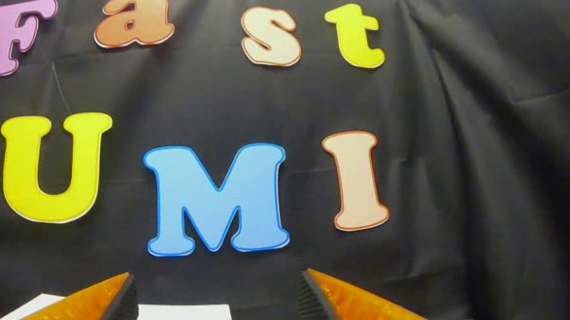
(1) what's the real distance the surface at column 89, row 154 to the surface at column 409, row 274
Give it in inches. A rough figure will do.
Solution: About 37 in.
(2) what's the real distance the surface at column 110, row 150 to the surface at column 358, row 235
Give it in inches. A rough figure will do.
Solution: About 27 in.
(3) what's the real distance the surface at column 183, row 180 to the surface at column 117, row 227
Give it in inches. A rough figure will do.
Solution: About 8 in.
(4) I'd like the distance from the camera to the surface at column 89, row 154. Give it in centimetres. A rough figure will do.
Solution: About 60 cm.
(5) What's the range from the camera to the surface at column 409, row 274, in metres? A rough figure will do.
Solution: About 0.81 m.
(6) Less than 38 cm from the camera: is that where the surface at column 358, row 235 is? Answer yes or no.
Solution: No.
